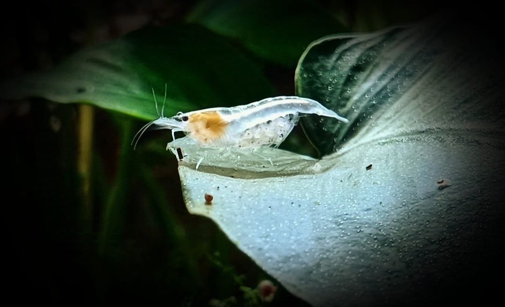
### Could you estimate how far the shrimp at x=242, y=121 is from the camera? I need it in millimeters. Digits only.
62

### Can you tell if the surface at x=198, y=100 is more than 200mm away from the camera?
No

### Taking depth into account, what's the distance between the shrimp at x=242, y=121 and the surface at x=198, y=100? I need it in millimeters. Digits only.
10

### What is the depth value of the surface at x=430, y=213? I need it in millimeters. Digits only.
47

